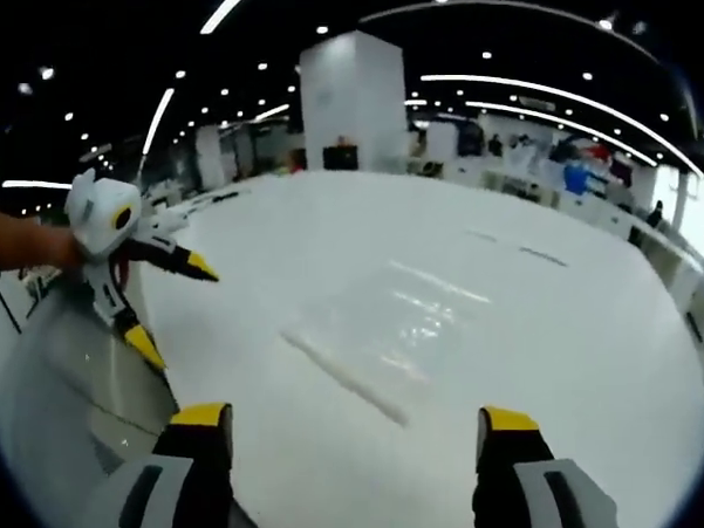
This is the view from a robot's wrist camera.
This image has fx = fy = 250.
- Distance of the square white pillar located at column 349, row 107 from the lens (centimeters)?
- 233.4 centimeters.
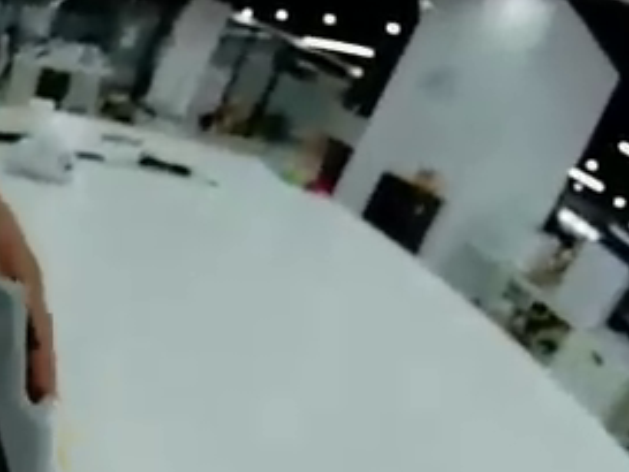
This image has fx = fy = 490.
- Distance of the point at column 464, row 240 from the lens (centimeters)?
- 271.6 centimeters.
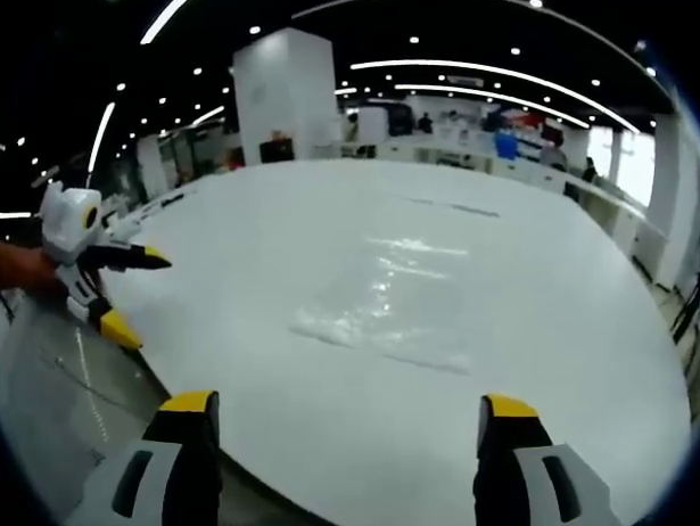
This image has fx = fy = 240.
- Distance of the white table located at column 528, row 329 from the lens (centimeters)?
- 20.0 centimeters.
